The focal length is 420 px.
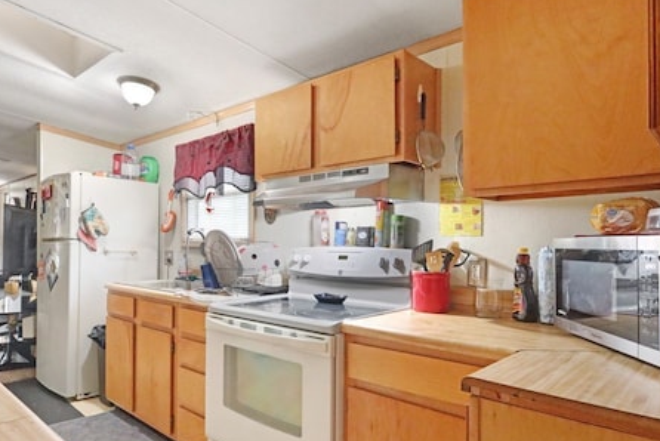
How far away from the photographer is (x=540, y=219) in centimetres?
188

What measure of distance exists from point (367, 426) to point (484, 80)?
1.32m

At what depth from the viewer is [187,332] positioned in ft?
7.09

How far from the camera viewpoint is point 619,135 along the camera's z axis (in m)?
1.40

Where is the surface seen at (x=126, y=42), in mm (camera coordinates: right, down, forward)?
(-1097, -951, 2186)

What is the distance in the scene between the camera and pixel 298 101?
7.40ft

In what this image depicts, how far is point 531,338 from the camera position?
1.45m

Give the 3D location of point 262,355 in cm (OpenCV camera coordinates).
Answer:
(-29, 58, 173)

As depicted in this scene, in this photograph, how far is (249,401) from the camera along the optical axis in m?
1.76

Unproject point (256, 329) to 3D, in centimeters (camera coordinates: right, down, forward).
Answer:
(-31, 46, 170)

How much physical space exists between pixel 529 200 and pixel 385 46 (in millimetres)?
1021

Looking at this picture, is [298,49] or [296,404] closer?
[296,404]

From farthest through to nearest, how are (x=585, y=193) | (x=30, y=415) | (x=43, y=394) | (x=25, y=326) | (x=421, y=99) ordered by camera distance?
(x=25, y=326) > (x=43, y=394) > (x=421, y=99) > (x=585, y=193) > (x=30, y=415)

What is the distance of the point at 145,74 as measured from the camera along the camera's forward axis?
2.57 m

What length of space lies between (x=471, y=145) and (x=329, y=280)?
991mm

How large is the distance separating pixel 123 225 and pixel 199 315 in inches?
63.5

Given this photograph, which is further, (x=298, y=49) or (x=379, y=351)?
(x=298, y=49)

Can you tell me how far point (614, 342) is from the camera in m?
1.29

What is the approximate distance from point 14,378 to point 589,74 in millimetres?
4413

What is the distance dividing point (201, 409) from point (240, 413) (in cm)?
42

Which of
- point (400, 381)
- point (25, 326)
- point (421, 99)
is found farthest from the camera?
point (25, 326)

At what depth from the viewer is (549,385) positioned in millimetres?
1005

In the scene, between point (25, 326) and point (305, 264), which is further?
point (25, 326)
